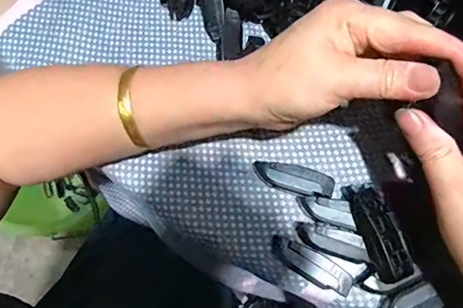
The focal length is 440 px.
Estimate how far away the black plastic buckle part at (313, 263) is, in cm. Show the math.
Edge pixels: (272, 243), (351, 288)
True span ≈ 5.7 cm
Apparent span = sqrt((351 - 272)^2 + (288 - 243)^2) = 91 px
Depth = focal length * true span / apparent span = 440 * 5.7 / 91 = 27.6 cm
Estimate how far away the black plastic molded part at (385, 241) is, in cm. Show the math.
Edge pixels: (360, 187), (400, 281)
True span ≈ 6.5 cm
Apparent span = sqrt((400 - 360)^2 + (281 - 187)^2) = 102 px
Depth = focal length * true span / apparent span = 440 * 6.5 / 102 = 28.0 cm
